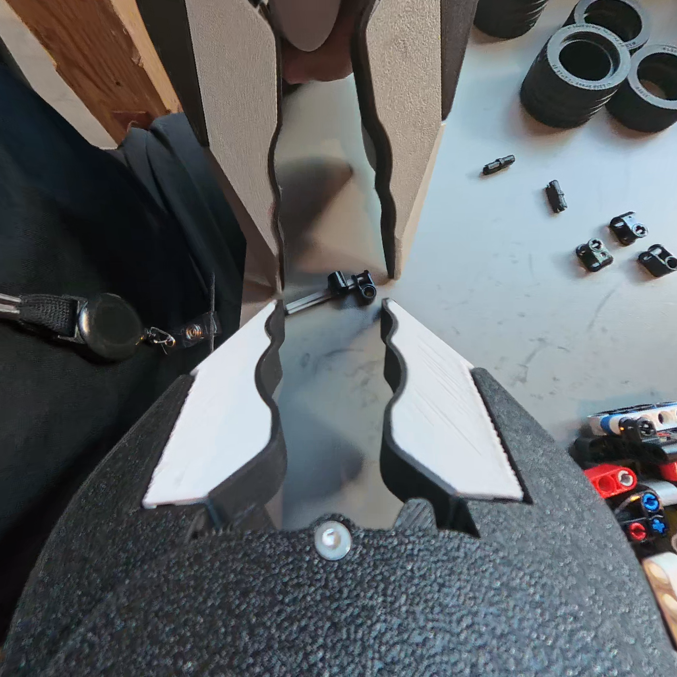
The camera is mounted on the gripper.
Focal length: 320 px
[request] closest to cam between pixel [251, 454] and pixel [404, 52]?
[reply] Pixel [251, 454].
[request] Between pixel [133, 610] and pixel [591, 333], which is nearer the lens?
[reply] Pixel [133, 610].
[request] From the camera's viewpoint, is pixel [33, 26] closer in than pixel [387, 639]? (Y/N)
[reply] N.
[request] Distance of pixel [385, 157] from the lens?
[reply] 11.9 cm.
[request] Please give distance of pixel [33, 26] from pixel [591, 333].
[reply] 98.5 cm.
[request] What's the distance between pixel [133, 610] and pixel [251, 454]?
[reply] 3.0 cm.
